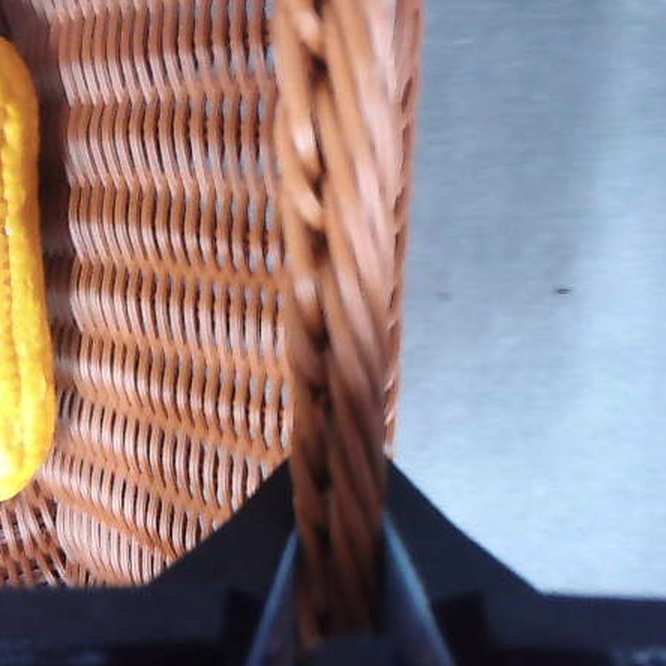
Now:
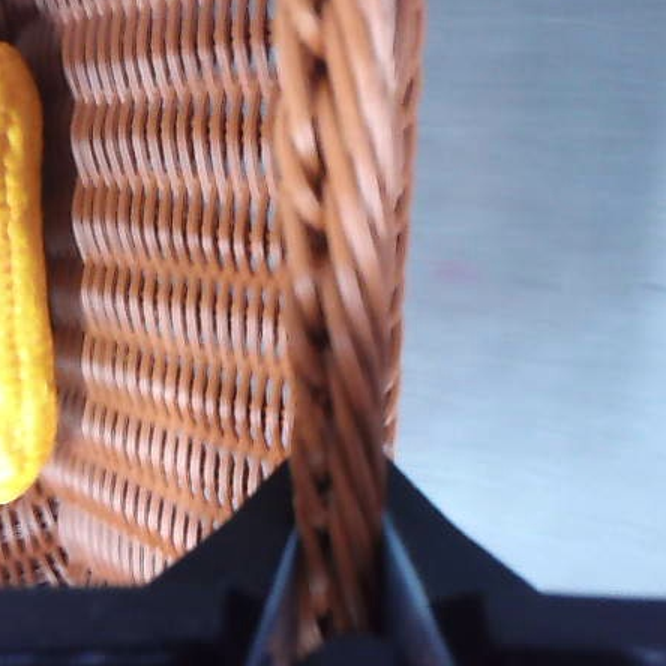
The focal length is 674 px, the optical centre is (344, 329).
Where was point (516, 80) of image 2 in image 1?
hidden
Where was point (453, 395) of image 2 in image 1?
hidden
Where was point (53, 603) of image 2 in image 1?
on the gripper
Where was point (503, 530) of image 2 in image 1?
hidden
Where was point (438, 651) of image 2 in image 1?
on the gripper
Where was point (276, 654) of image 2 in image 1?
on the gripper
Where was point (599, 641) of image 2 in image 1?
on the gripper
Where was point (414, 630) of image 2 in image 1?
on the gripper
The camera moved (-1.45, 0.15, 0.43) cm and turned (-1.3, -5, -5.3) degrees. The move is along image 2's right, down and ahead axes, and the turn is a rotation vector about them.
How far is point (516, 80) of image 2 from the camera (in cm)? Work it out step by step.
Match in image 1: hidden, so can't triangulate
Depth by eye ≈ 29.8 cm
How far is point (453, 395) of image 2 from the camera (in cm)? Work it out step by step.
Match in image 1: hidden, so can't triangulate
Depth by eye ≈ 32.2 cm
